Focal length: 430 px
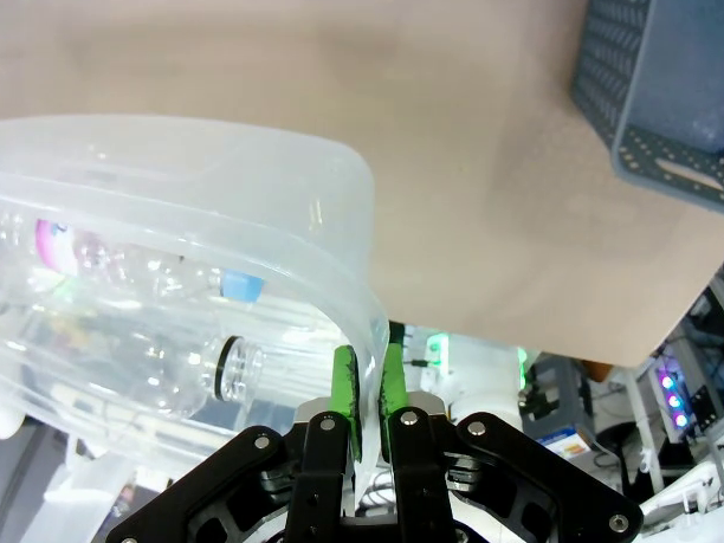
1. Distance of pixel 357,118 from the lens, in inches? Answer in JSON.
{"answer_in": 14.3}
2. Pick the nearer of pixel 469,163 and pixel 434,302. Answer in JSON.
{"answer": "pixel 469,163"}
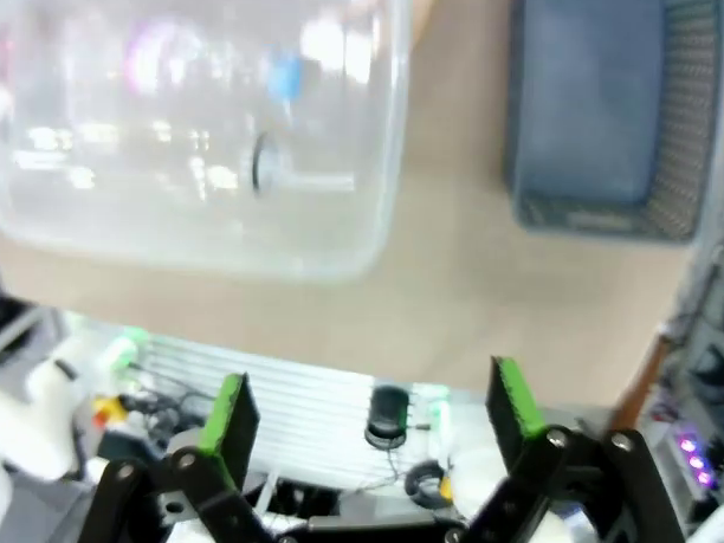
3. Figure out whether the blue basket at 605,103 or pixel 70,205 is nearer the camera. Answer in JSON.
{"answer": "blue basket at 605,103"}
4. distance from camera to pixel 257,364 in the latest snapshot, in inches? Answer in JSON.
{"answer_in": 32.8}
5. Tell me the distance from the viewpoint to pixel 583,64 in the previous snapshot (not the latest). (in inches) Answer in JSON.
{"answer_in": 11.3}
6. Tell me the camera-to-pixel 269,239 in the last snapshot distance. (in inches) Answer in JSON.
{"answer_in": 21.8}
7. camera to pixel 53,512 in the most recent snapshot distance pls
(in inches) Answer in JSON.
{"answer_in": 87.2}
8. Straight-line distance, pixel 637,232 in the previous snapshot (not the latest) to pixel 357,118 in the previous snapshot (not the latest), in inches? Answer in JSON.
{"answer_in": 12.6}
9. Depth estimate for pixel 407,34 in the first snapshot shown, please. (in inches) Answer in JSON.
{"answer_in": 12.2}
